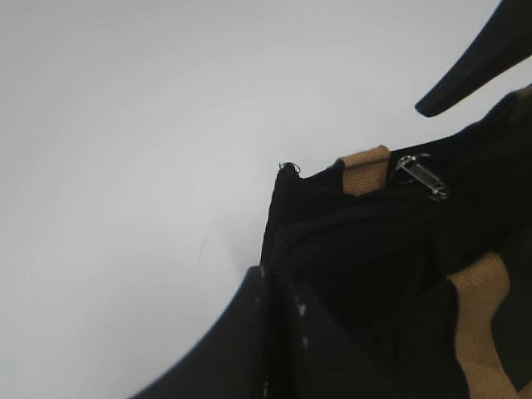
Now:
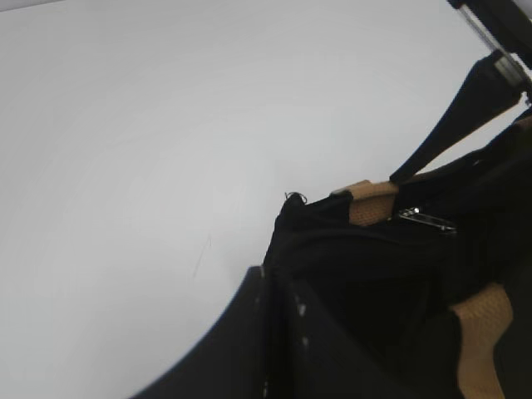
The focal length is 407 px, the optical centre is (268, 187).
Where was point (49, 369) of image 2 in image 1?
[57, 345]
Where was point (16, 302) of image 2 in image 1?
[23, 279]
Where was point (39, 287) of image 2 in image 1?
[46, 264]
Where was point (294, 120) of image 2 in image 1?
[302, 98]
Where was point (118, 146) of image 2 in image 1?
[123, 124]
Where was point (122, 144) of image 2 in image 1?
[127, 122]
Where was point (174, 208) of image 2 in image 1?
[180, 187]
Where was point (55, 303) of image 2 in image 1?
[62, 281]
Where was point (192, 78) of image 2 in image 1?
[198, 55]
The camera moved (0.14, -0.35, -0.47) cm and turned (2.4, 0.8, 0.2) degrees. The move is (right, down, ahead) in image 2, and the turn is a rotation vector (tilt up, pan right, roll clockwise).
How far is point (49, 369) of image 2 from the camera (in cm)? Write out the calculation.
Match in image 1: (57, 345)
Lens distortion: small
Corrected for the turn = (57, 345) rotated by (-2.4, -0.8, -0.2) degrees = (47, 367)
Shift in x = 47 - 49 = -2 px, too small to triangulate
Depth ≈ 28.7 cm
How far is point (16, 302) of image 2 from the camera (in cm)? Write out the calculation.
Match in image 1: (23, 279)
Lens distortion: small
Corrected for the turn = (23, 279) rotated by (-2.4, -0.8, -0.2) degrees = (13, 299)
Shift in x = 13 - 16 = -3 px, too small to triangulate
Depth ≈ 31.1 cm
